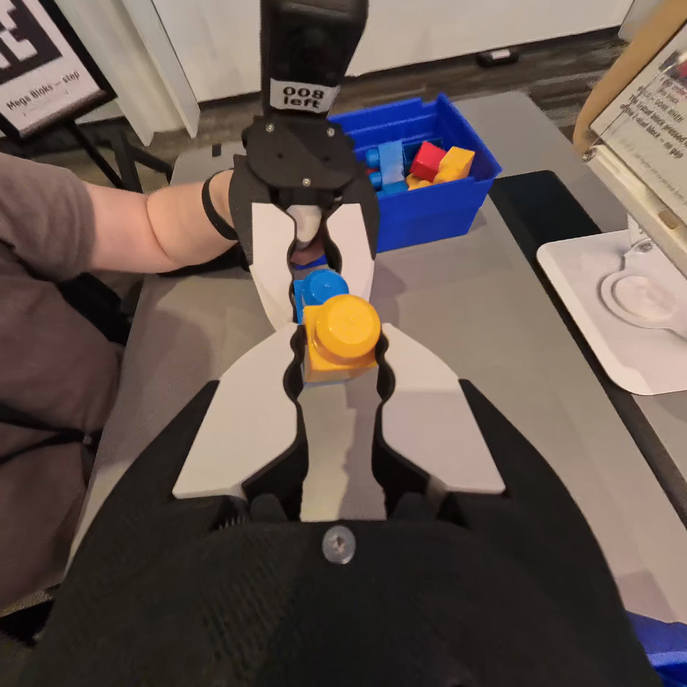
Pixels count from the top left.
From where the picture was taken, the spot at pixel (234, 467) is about 0.07 m away.
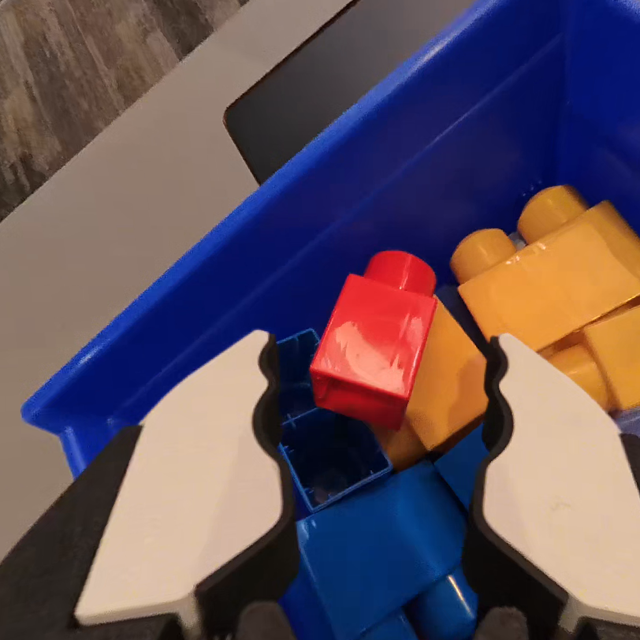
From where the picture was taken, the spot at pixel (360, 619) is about 0.13 m away.
